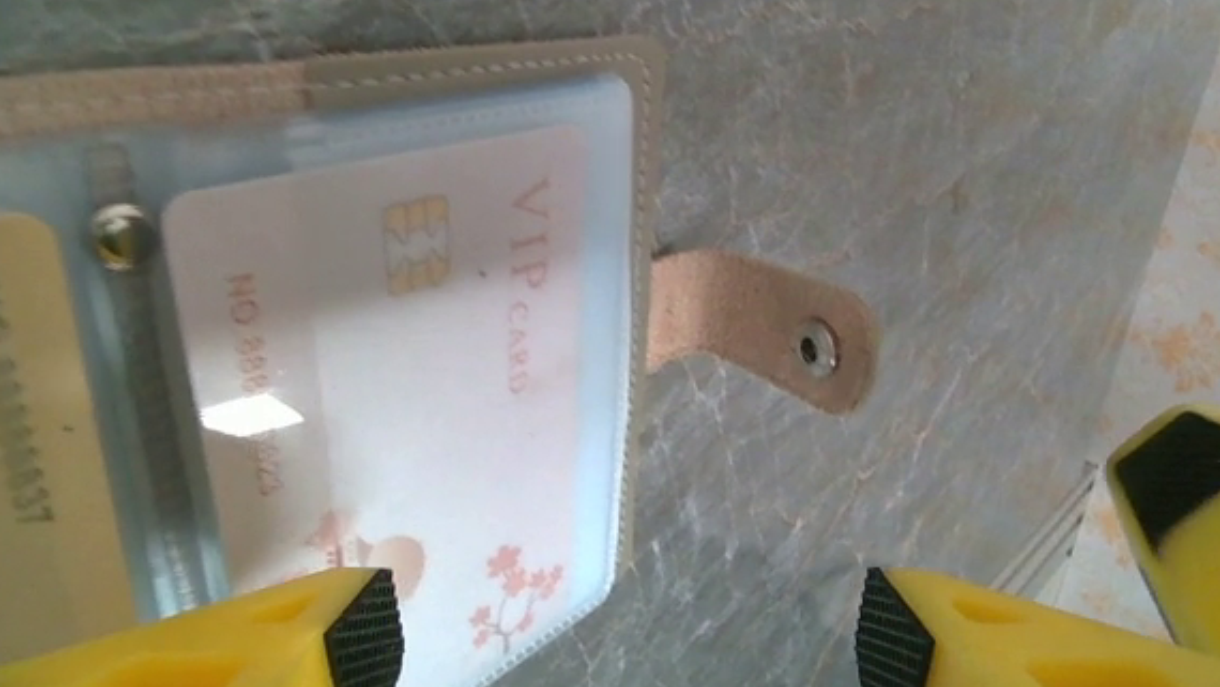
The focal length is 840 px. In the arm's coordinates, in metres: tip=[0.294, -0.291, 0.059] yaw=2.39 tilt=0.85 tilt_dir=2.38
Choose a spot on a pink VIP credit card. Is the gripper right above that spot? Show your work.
Pink VIP credit card: pixel (435, 420)
Spot straight below the gripper: (433, 477)
Error right in the picture ≈ 0.002 m
Error up in the picture ≈ 0.008 m
Picture right, in the arm's axes = (cos(yaw), sin(yaw)) = (cos(2.39), sin(2.39)) = (-0.731, 0.683)
Picture up, in the arm's axes = (-sin(yaw), cos(yaw)) = (-0.683, -0.731)
Move = error right · picture right + error up · picture up = 0.002 · (-0.731, 0.683) + 0.008 · (-0.683, -0.731) = (-0.007, -0.004) m
Goal = tip + move = (0.294, -0.291) + (-0.007, -0.004) = (0.287, -0.295) m
Distance to move = √((-0.007)² + (-0.004)²) = 0.008 m
Lined up (within 0.02 m)? 0.008 < 0.02, so yes
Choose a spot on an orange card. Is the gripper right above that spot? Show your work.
Orange card: pixel (5, 444)
Spot straight below the gripper: (433, 477)
Error right in the picture ≈ -0.042 m
Error up in the picture ≈ 0.029 m
Picture right, in the arm's axes = (cos(yaw), sin(yaw)) = (cos(2.39), sin(2.39)) = (-0.731, 0.683)
Picture up, in the arm's axes = (-sin(yaw), cos(yaw)) = (-0.683, -0.731)
Move = error right · picture right + error up · picture up = -0.042 · (-0.731, 0.683) + 0.029 · (-0.683, -0.731) = (0.011, -0.050) m
Goal = tip + move = (0.294, -0.291) + (0.011, -0.050) = (0.305, -0.341) m
Distance to move = √(0.011² + (-0.050)²) = 0.051 m
Lined up (within 0.02 m)? 0.051 ≥ 0.02, so no
